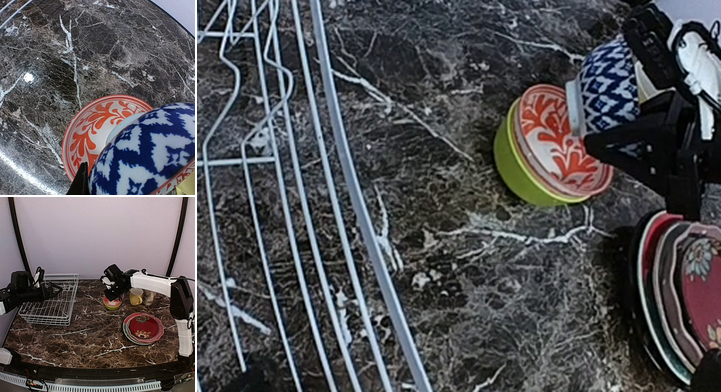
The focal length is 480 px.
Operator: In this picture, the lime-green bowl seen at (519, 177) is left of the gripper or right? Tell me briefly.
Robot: Should be right.
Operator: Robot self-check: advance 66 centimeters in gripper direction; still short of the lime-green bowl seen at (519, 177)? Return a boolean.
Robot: False
